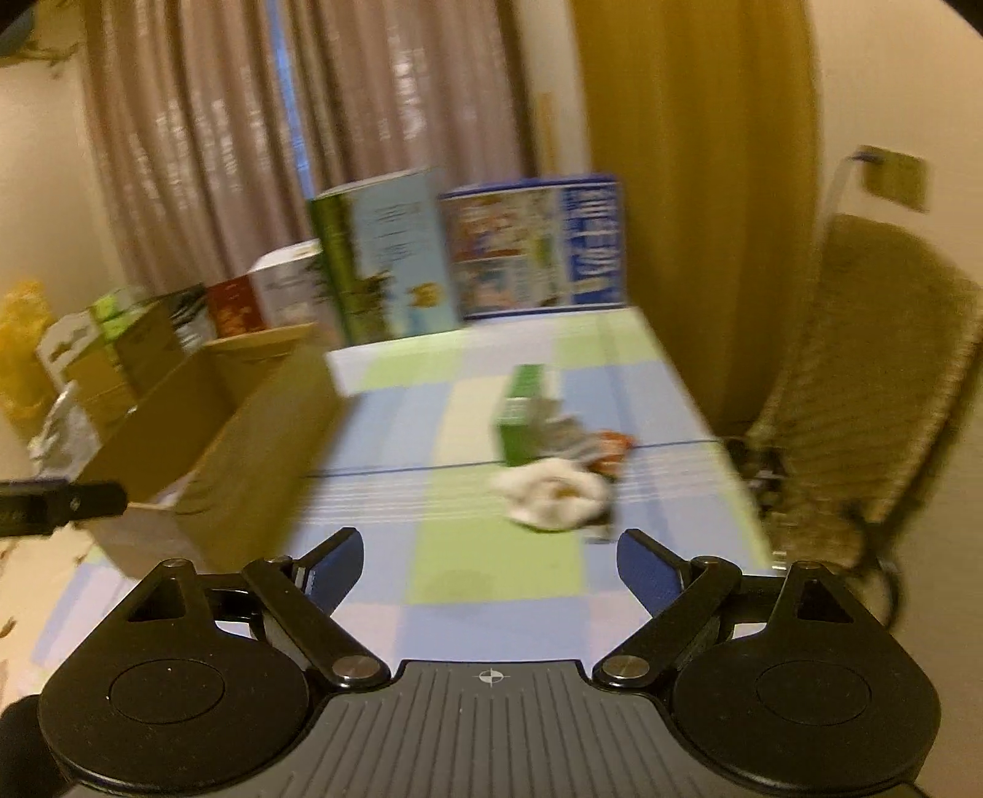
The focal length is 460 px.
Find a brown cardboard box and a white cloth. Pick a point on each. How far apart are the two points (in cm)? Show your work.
Brown cardboard box: at (240, 419), depth ≈ 39.4 cm
White cloth: at (551, 494), depth ≈ 39.3 cm
Gap in the image plane ≈ 29.9 cm
Depth gap = 39.4 - 39.3 = 0.1 cm
Straight-line distance = √(gap in the image plane² + depth gap²) = √(29.9² + 0.1²) = 29.9 cm
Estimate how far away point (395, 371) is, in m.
0.69
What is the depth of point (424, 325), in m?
0.76
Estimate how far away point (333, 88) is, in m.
1.21
